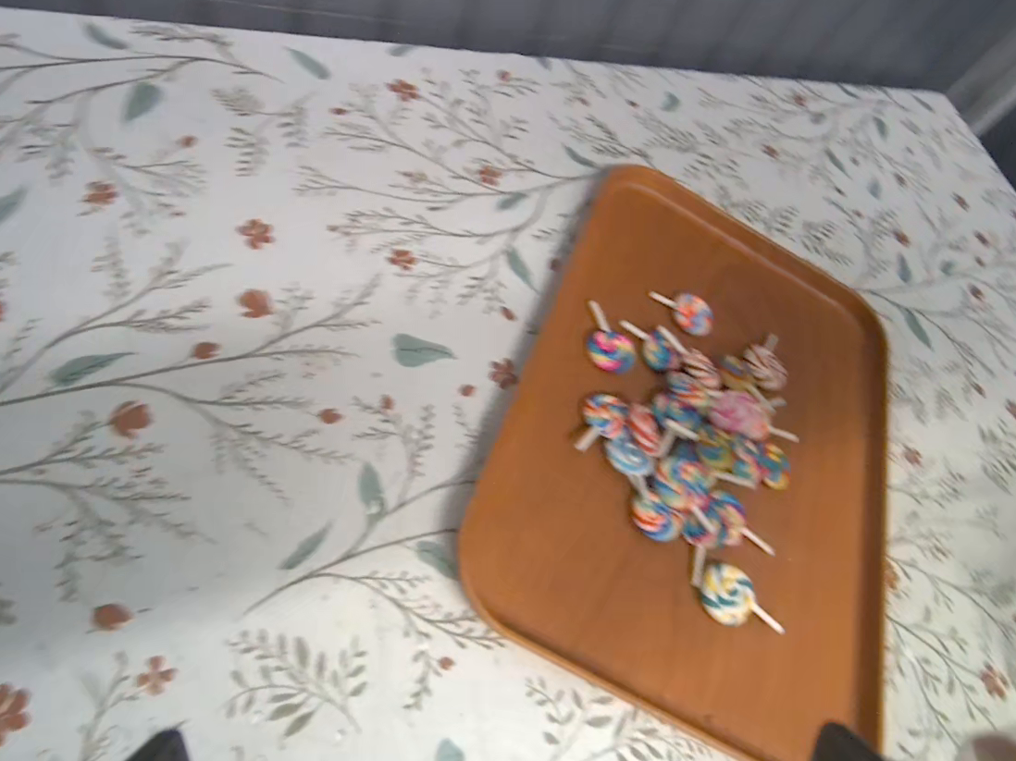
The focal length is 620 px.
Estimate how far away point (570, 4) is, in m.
0.441
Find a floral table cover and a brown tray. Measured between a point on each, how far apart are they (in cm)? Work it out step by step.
Floral table cover: pixel (79, 307), depth ≈ 27.2 cm
Brown tray: pixel (572, 581), depth ≈ 28.7 cm
Offset across the image ≈ 24.6 cm
Depth offset = 28.7 - 27.2 = 1.5 cm
Total distance = sqrt(offset across the image^2 + depth offset^2) = sqrt(24.6^2 + 1.5^2) = 24.6 cm
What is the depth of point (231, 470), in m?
0.263
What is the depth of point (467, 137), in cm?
39.4
